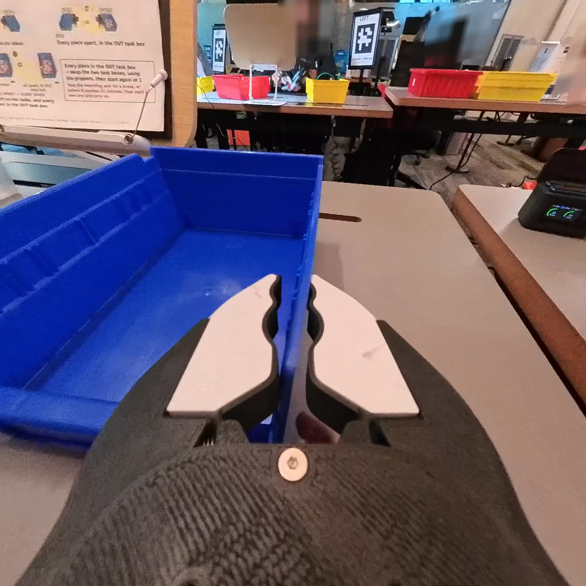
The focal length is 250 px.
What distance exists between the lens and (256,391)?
68 mm

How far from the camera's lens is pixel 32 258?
178 mm

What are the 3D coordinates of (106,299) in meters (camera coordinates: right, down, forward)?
(-0.181, 0.006, 0.239)

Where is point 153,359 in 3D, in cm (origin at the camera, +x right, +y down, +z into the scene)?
(-11.3, 5.3, 19.9)

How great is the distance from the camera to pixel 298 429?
16.4cm

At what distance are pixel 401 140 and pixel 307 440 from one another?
214.9 cm

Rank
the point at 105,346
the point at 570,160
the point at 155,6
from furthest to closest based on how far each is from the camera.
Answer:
the point at 570,160, the point at 155,6, the point at 105,346

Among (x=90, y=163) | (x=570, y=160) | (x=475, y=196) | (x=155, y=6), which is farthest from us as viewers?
(x=90, y=163)

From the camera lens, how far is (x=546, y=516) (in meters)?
0.13

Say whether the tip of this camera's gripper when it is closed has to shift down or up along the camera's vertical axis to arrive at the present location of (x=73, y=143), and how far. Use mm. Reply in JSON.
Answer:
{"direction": "up", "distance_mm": 198}

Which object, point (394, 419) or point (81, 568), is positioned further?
point (394, 419)

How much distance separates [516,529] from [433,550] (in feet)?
0.06

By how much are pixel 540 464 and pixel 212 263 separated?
317mm

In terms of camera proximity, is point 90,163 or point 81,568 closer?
point 81,568

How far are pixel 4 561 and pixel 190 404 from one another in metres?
0.16

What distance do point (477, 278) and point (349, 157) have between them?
72.13 inches

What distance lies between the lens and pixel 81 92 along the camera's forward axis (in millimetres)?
322

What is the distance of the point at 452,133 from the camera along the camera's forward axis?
10.669 feet

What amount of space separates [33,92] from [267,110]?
127.9 cm

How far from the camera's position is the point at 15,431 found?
138 millimetres

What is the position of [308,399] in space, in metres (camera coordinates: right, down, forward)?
(0.005, 0.034, 0.078)

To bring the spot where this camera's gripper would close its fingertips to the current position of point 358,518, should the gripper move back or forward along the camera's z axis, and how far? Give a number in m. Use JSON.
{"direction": "back", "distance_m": 0.101}

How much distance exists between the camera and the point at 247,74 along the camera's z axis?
1.47 m

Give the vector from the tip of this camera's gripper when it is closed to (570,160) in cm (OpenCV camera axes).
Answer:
(36.5, -16.6, 17.9)

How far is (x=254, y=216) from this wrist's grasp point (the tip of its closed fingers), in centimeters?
20.9

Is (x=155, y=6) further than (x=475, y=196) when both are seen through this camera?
No

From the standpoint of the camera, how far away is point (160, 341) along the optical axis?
0.21 m
